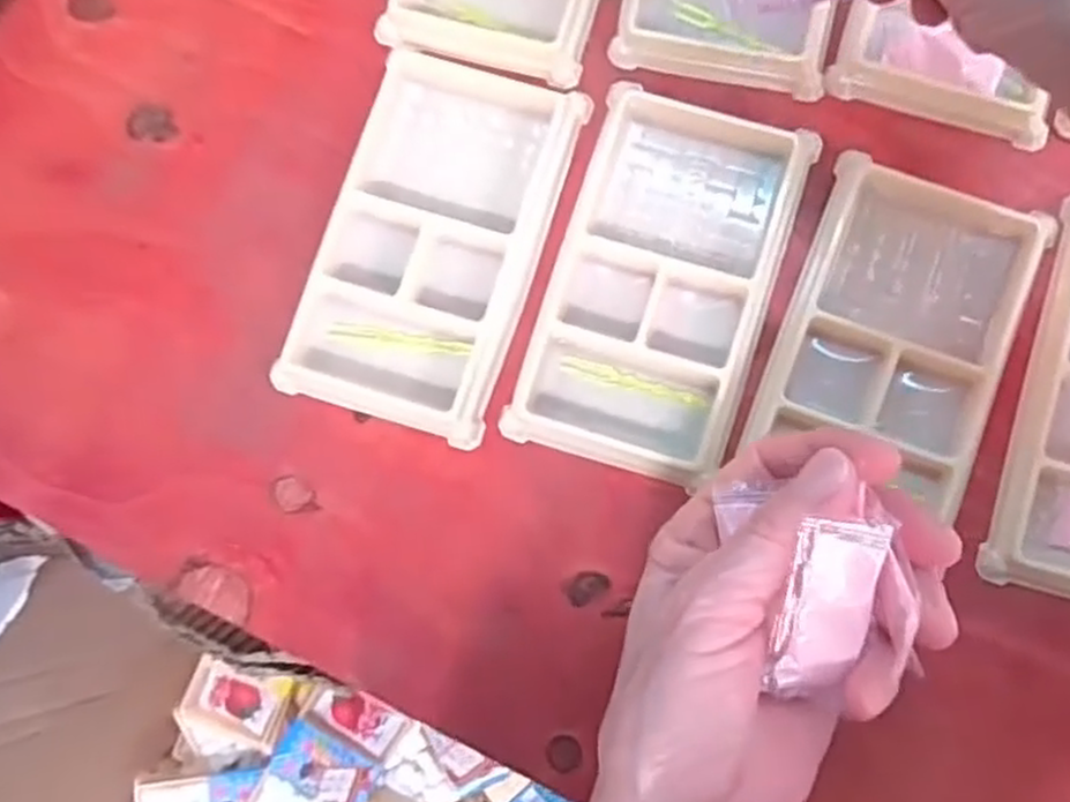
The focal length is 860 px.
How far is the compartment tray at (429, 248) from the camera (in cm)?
31.6
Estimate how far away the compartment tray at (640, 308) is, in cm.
30.8
